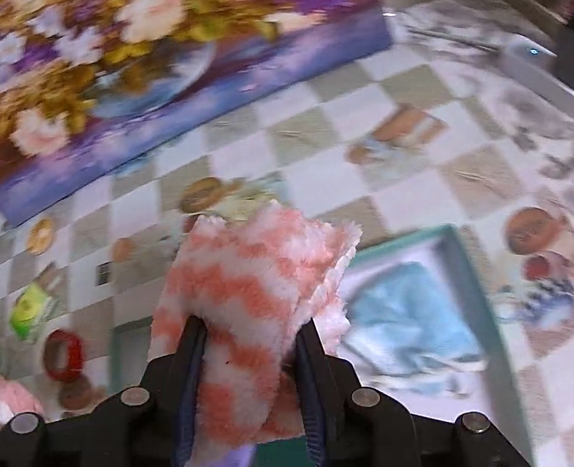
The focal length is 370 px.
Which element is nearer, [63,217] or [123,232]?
[123,232]

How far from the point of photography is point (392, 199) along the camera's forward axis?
30.5cm

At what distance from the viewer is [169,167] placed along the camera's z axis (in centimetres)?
39.8

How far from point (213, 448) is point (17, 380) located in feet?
1.267

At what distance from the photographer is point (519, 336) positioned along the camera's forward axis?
225 millimetres

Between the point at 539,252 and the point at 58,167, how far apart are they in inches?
20.80

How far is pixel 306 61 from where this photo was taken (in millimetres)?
386

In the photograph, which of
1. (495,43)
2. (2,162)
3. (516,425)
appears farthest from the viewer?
(2,162)

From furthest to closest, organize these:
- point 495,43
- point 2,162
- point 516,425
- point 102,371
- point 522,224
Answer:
point 2,162 > point 495,43 > point 102,371 > point 522,224 > point 516,425

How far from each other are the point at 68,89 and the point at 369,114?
0.333 metres

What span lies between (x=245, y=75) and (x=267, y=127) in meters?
0.069

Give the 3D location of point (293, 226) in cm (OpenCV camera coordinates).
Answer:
(0.2, -0.2, 12.5)

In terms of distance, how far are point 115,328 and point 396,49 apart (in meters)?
0.417

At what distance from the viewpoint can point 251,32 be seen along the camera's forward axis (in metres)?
0.355

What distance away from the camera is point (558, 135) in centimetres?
28.1

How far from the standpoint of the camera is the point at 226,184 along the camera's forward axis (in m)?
0.361

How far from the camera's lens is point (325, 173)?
1.098 ft

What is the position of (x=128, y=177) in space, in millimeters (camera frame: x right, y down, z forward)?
(-188, -67, 412)

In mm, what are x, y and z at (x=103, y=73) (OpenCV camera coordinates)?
(-200, -179, 348)

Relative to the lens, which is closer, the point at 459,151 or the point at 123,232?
the point at 459,151

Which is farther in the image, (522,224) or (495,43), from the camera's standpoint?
(495,43)

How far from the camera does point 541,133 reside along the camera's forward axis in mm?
288

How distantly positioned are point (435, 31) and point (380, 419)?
0.460 meters
